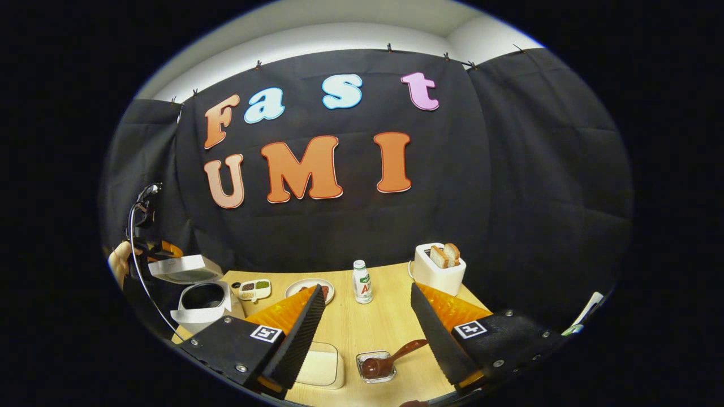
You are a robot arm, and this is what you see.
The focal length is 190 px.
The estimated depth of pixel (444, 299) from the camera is 4 in.
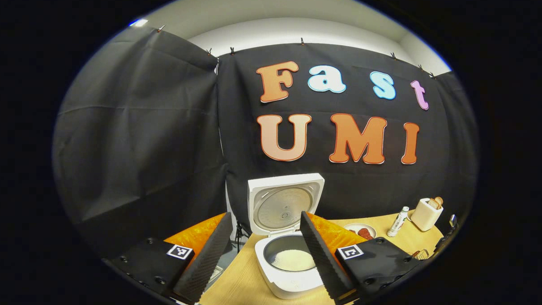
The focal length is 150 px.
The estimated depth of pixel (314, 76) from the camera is 30 in.
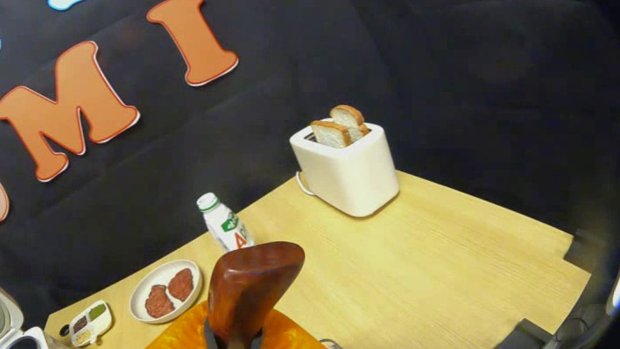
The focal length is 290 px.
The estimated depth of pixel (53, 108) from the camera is 19 in.
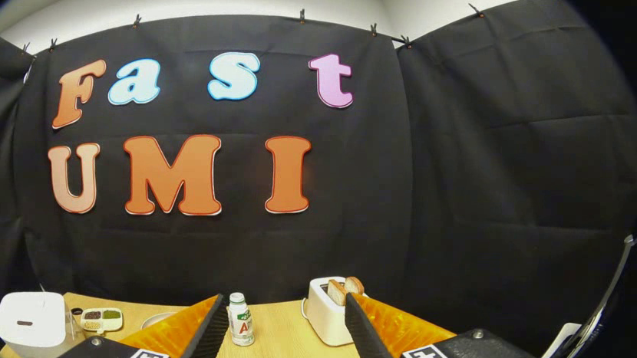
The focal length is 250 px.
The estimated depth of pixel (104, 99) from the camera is 25 in.
